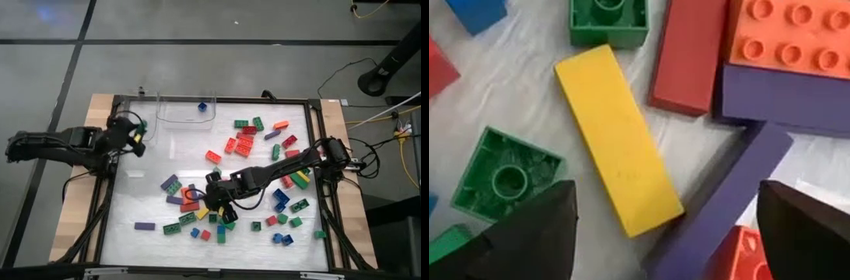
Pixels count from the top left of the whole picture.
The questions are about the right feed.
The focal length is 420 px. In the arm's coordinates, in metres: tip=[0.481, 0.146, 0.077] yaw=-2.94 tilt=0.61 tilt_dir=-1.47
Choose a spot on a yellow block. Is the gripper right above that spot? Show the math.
Yellow block: at (617, 140)
Where the gripper would land: (639, 215)
Error right in the image ~ -0.009 m
Error up in the image ~ 0.029 m
Image right, in the arm's axes = (cos(yaw), sin(yaw)) = (cos(-2.94), sin(-2.94)) = (-0.980, -0.200)
Image up, in the arm's axes = (-sin(yaw), cos(yaw)) = (0.200, -0.980)
Move = error right * image right + error up * image up = -0.009 * (-0.980, -0.200) + 0.029 * (0.200, -0.980) = (0.015, -0.027) m
Goal = tip + move = (0.481, 0.146) + (0.015, -0.027) = (0.496, 0.119) m
Length of the move = sqrt(0.015**2 + (-0.027)**2) = 0.031 m
Lined up (within 0.02 m)? 0.031 >= 0.02, so no
